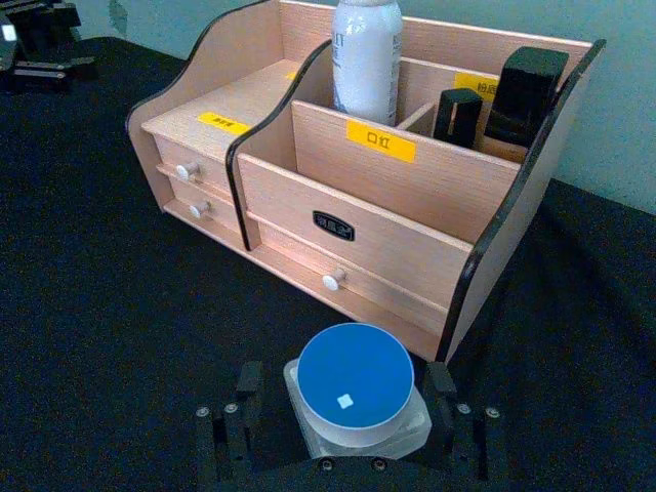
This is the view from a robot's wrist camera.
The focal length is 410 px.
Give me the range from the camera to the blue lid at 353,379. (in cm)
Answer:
18.1
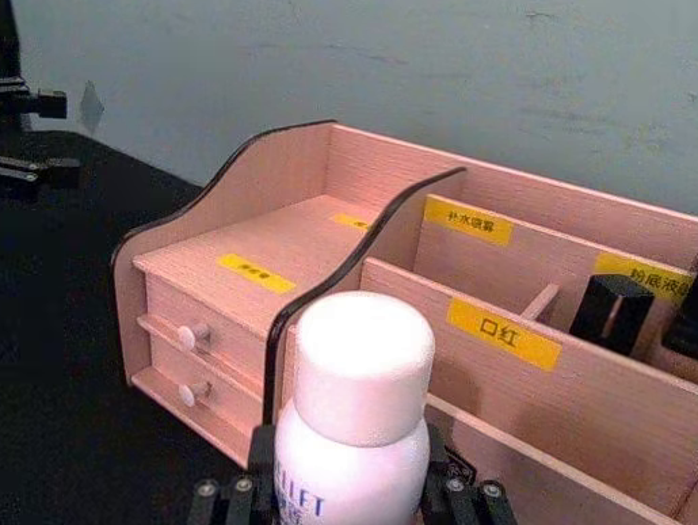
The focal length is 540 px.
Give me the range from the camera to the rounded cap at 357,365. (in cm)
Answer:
11.5
